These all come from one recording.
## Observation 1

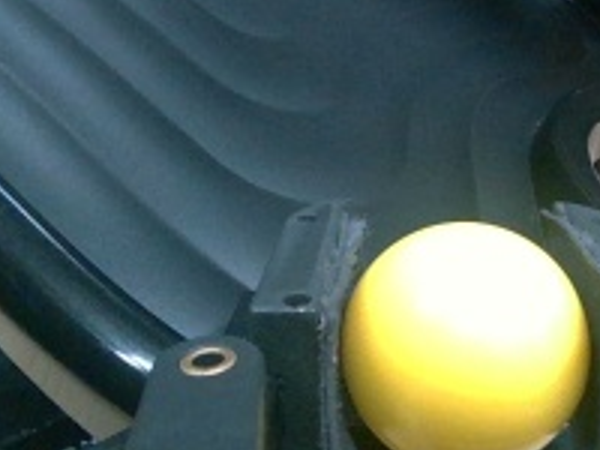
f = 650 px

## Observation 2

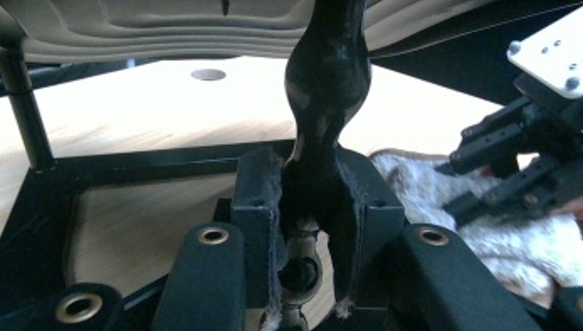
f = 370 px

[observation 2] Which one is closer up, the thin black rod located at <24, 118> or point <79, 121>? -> The thin black rod located at <24, 118>
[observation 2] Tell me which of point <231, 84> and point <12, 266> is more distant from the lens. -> Point <231, 84>
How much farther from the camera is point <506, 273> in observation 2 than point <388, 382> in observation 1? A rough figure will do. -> 6 inches
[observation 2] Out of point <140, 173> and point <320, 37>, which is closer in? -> Point <320, 37>
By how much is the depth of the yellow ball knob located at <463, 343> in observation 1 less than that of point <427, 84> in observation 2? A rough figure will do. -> 19 inches
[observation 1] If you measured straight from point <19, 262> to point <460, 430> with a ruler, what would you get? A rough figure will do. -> Approximately 3 inches
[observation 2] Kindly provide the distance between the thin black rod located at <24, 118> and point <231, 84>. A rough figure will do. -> Approximately 11 inches
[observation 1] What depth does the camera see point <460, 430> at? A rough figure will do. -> Approximately 3 inches
